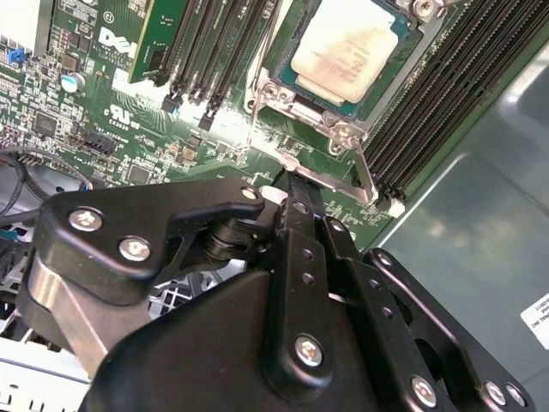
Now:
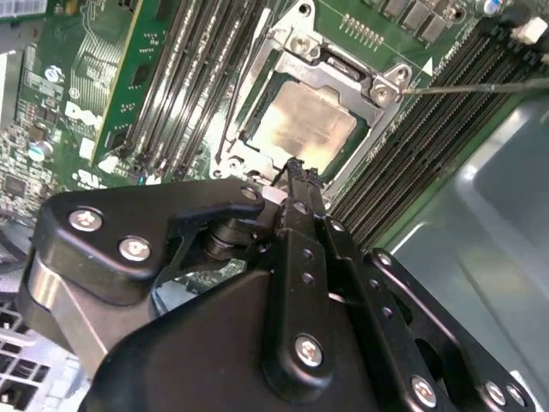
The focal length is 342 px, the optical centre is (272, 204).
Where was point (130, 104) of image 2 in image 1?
[169, 19]
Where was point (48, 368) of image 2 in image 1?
hidden
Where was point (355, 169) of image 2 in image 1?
[393, 97]
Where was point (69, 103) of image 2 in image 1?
[103, 29]
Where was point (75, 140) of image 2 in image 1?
[108, 71]
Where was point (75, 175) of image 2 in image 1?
[106, 111]
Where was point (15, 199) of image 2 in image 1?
[45, 140]
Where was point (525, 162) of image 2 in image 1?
out of view
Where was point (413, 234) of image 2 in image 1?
[453, 168]
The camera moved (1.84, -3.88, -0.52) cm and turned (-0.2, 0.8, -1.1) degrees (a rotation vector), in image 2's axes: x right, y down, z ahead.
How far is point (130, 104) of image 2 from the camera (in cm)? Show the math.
Same point in image 1: (169, 19)
Lens distortion: small
With the camera's turn undone = (169, 19) rotated by (0.2, -0.8, 1.1) degrees = (167, 15)
Parallax in y = 15 - 104 = -89 px
Pixels from centre = 15 - 204 = -189 px
Depth = (focal length * move down - pixels from centre * move ahead) / parallax = (342 * (-3.88) - (-189) * (-0.52)) / (-89) = (-1326.96 - 98.28) / (-89) = -1425.24 / (-89) = 16.0 cm
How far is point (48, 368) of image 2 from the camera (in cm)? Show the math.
Same point in image 1: hidden, so can't triangulate
Estimated depth ≈ 22.0 cm
